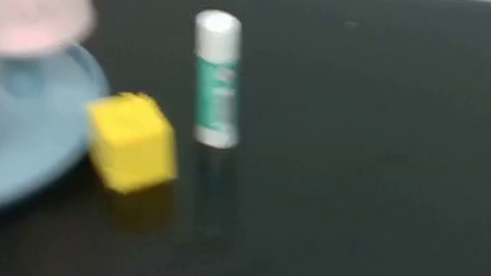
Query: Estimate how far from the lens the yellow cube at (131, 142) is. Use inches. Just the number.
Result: 14.7
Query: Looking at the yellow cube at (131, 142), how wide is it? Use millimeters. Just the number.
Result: 39
